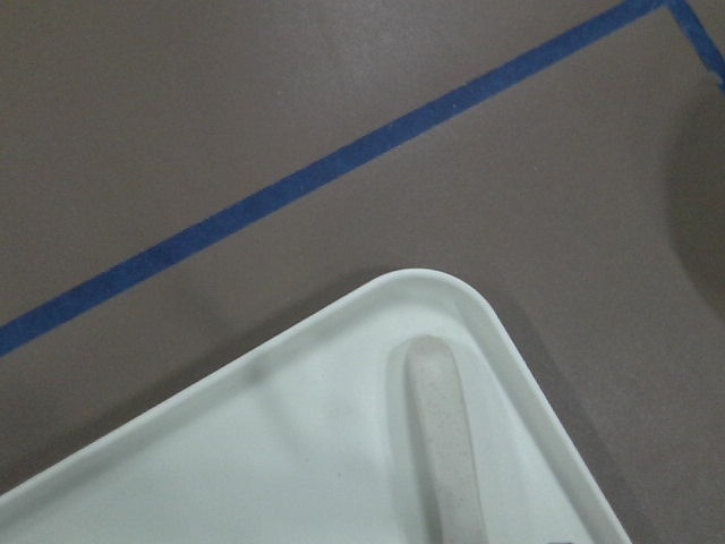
Taking depth into account, point column 233, row 469 and point column 384, row 34 are 171 mm apart.
Looking through the camera, point column 497, row 180 is about 203 mm away.
The camera's distance to point column 384, row 34 comes out to 205 mm.
